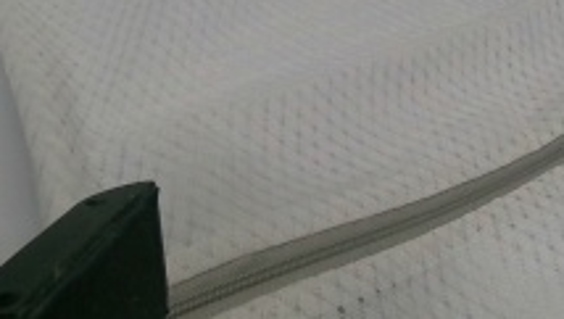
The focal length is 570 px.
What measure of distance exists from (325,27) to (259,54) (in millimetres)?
35

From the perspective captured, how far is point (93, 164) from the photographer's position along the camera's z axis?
19.3 centimetres

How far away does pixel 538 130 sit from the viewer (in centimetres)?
21.1

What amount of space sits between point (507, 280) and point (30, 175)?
153mm

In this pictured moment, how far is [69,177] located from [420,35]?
152mm

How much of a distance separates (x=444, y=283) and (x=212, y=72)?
0.12 metres

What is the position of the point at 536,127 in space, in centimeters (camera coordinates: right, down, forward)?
(9.8, -1.2, 21.2)

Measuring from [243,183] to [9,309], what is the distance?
0.13m

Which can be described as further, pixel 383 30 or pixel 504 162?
pixel 383 30

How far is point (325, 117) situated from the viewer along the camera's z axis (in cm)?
21.0

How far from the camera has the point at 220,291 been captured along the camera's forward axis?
16.4cm

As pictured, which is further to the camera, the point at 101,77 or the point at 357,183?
the point at 101,77

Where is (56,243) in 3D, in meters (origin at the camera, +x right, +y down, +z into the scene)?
(-0.029, 0.011, 0.078)

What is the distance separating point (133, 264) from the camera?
8.7 centimetres

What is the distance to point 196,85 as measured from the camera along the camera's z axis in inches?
8.62

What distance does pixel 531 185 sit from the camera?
193mm

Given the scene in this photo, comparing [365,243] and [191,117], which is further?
[191,117]

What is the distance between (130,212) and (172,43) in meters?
0.16

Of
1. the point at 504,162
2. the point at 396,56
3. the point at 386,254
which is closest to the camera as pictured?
the point at 386,254

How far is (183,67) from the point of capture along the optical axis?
225 mm

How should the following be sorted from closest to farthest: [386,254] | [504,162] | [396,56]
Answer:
1. [386,254]
2. [504,162]
3. [396,56]

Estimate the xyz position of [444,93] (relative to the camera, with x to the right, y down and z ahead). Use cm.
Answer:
(6.5, -2.6, 22.2)

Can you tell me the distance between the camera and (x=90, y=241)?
79mm
